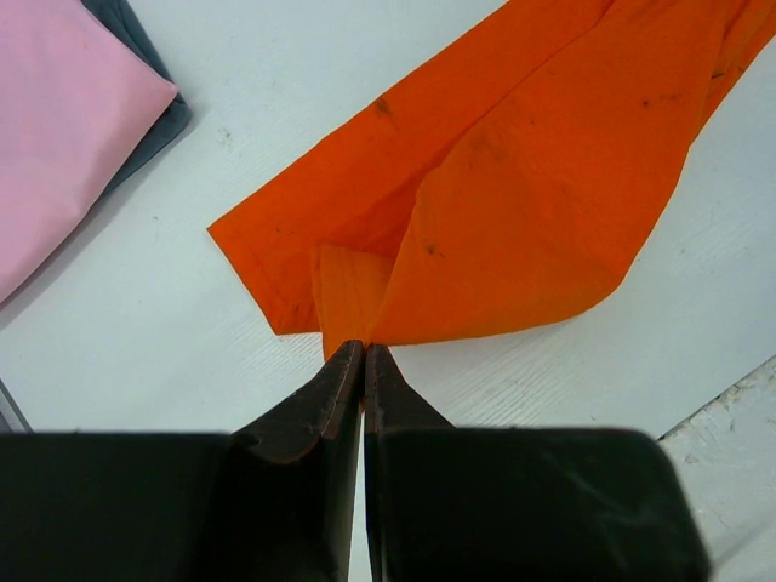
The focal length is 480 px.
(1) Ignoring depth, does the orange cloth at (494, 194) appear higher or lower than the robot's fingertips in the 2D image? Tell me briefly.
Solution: In the 2D image, the orange cloth at (494, 194) appears higher than the robot's fingertips.
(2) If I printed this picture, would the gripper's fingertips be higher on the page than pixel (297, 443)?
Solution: Yes.
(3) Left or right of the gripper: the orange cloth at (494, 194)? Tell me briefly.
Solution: Should be right.
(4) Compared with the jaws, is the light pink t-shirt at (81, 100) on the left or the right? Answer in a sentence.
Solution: I'm going with left.
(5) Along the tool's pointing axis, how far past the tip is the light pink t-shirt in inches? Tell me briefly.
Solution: 10.3 in or so.
